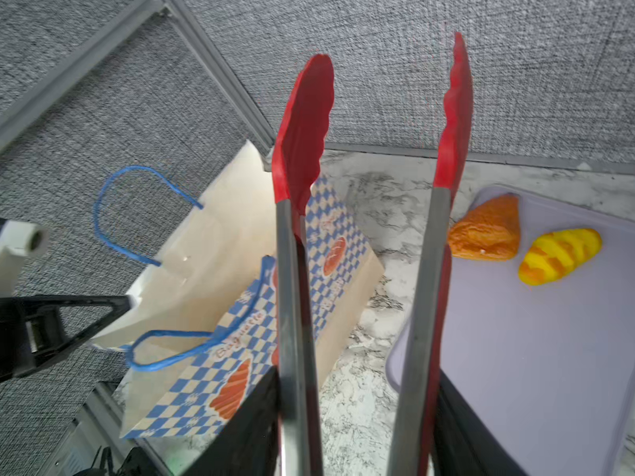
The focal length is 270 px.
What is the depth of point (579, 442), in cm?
31.3
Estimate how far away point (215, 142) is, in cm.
77.1
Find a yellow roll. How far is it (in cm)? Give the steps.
Pixel: (560, 254)
Edges: (520, 265), (601, 243)
Span in pixels = √((601 − 520)² + (265 − 243)²) = 84 px
Real span ≈ 11.7 cm
Depth = focal length × real span / span in pixels = 270 × 11.7 / 84 = 37.6 cm
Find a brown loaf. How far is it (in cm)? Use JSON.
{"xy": [486, 233], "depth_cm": 42.9}
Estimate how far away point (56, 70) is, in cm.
48.6
